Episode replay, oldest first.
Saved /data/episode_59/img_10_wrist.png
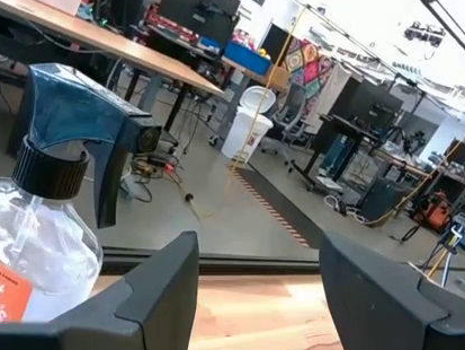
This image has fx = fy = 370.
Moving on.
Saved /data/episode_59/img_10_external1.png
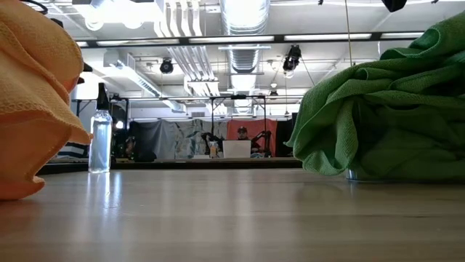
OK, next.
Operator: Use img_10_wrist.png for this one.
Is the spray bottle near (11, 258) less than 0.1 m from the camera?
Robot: no
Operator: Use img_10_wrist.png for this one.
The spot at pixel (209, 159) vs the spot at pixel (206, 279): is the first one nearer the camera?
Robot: no
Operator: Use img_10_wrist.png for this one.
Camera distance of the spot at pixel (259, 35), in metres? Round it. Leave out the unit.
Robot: 4.4
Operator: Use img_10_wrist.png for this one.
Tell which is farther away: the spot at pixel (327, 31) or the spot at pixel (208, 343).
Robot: spot at pixel (327, 31)
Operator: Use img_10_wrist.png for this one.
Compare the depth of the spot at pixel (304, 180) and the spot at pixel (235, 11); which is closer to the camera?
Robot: spot at pixel (235, 11)
